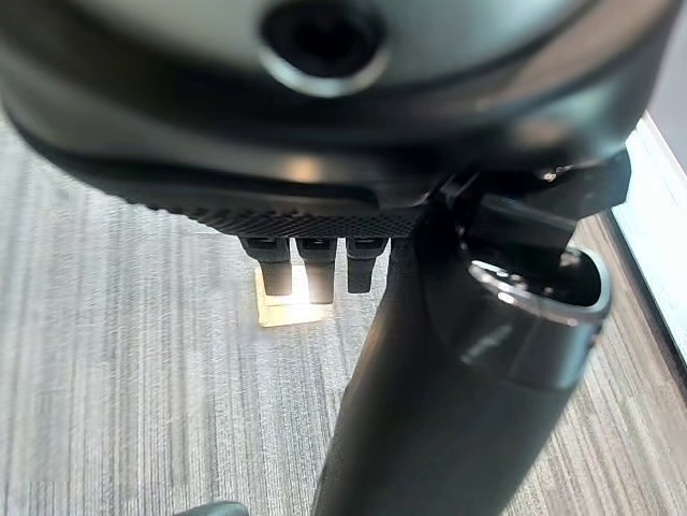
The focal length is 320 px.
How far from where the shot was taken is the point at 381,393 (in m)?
0.078

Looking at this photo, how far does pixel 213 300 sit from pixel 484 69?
0.594m

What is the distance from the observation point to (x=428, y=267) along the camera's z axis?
0.070 metres

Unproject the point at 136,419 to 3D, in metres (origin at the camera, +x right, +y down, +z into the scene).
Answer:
(-0.337, 0.225, 0.493)

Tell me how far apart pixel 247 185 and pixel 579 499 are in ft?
3.241

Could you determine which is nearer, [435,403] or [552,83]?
[552,83]

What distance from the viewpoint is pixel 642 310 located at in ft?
3.302

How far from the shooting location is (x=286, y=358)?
0.588 meters

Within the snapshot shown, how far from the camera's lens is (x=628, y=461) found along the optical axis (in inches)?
32.26

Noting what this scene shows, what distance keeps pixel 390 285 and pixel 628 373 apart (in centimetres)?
113.8

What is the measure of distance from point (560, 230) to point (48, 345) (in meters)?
0.652

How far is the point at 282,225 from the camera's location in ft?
0.267

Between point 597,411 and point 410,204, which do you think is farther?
point 597,411

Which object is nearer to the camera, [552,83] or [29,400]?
[552,83]

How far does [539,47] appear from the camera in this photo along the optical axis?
0.045 metres

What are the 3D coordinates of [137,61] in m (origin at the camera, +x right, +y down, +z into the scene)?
(-0.032, -0.031, 0.047)

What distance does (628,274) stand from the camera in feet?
3.342

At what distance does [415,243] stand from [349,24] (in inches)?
1.68

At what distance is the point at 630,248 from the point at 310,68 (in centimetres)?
134.2

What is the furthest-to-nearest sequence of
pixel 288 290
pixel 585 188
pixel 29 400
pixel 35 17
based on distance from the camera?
1. pixel 29 400
2. pixel 288 290
3. pixel 585 188
4. pixel 35 17

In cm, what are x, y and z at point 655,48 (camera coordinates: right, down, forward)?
(4.3, -3.3, 4.7)

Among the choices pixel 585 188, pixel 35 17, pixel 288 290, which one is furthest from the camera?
pixel 288 290

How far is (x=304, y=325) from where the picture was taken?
2.009ft
